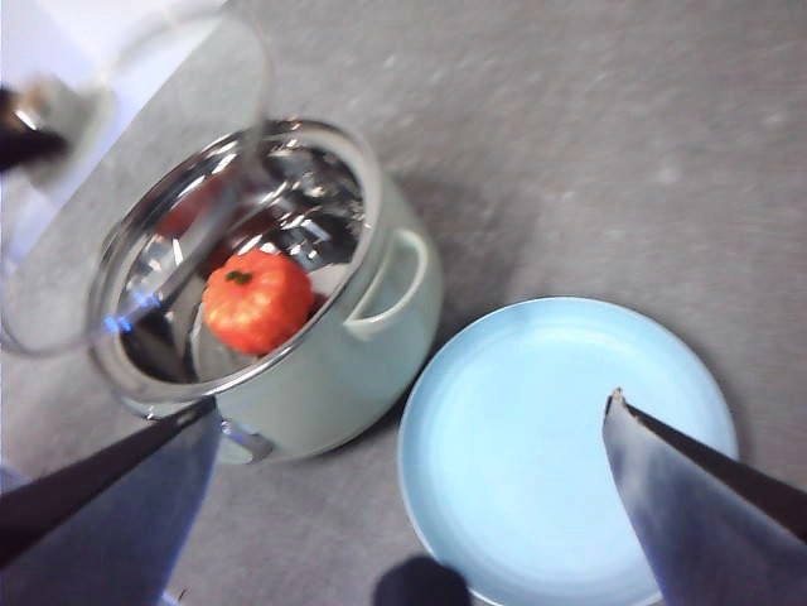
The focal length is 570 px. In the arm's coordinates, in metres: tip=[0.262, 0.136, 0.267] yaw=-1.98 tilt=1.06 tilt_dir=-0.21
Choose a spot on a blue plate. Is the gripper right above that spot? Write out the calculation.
Blue plate: at (511, 498)
Where the gripper would land: (556, 604)
Error right in the image ≈ -0.018 m
Error up in the image ≈ 0.059 m
Image right, in the arm's axes = (cos(yaw), sin(yaw)) = (cos(-1.98), sin(-1.98)) = (-0.398, -0.917)
Image up, in the arm's axes = (-sin(yaw), cos(yaw)) = (0.917, -0.398)
Move = error right × image right + error up × image up = -0.018 × (-0.398, -0.917) + 0.059 × (0.917, -0.398) = (0.061, -0.007) m
Goal = tip + move = (0.262, 0.136) + (0.061, -0.007) = (0.323, 0.129) m
Length of the move = √(0.061² + (-0.007)²) = 0.061 m
Lined up (within 0.02 m)? 0.061 ≥ 0.02, so no
